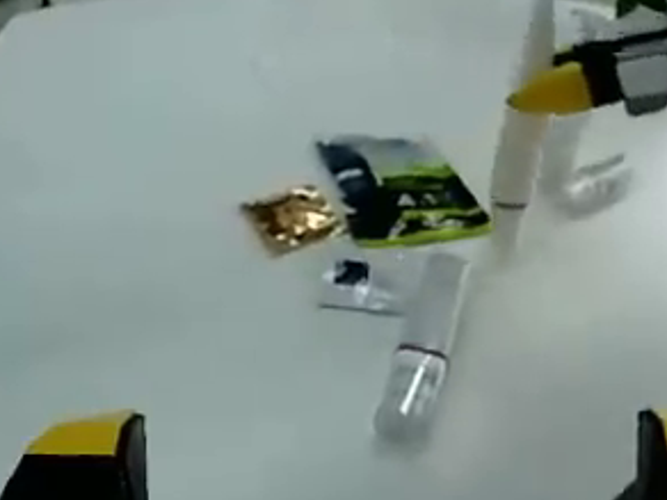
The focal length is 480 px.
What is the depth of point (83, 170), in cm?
37.5
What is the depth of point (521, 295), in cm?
32.4
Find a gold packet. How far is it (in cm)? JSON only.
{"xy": [293, 220], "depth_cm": 35.8}
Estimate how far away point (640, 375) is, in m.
0.274
